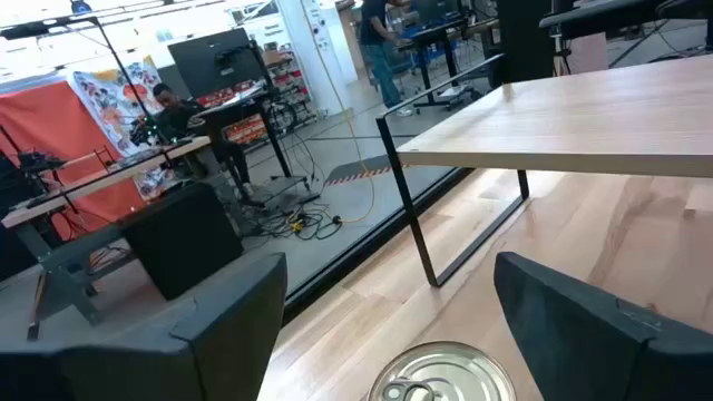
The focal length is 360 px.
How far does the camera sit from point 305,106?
5.01m

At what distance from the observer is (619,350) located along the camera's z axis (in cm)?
6.2

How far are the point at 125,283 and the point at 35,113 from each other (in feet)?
6.45

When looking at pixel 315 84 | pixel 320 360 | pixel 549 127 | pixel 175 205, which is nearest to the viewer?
pixel 549 127

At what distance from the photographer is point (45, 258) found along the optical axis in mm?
2096

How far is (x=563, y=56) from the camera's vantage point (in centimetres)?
103.9

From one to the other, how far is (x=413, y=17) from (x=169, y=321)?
15.752 feet

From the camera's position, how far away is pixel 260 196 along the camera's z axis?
3294 mm

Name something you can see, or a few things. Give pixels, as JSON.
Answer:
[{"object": "ring-topped tin", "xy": [445, 374]}]

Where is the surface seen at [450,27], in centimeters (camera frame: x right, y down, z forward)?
(110.6, -214.4, 435.5)

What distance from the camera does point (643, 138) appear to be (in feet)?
0.62

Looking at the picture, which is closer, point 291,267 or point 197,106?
point 291,267

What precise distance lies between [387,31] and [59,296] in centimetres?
387.1

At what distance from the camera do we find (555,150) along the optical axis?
210 millimetres

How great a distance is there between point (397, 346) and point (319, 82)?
193.84 inches

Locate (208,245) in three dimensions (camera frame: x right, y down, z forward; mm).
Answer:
(-994, 276, 2374)

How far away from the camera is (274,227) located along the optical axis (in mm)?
2860

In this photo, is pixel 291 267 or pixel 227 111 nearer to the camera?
pixel 291 267
